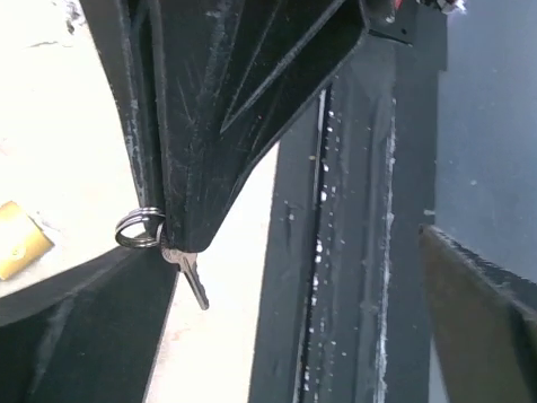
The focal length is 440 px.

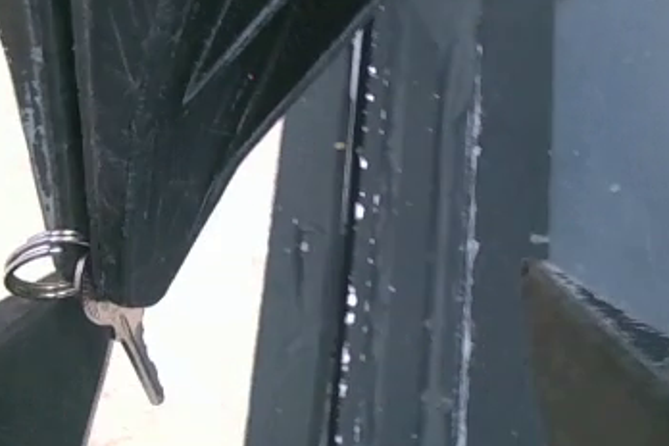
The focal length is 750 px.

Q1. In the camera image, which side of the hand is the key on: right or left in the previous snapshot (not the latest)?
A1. left

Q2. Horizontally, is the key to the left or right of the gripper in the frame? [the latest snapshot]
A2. left

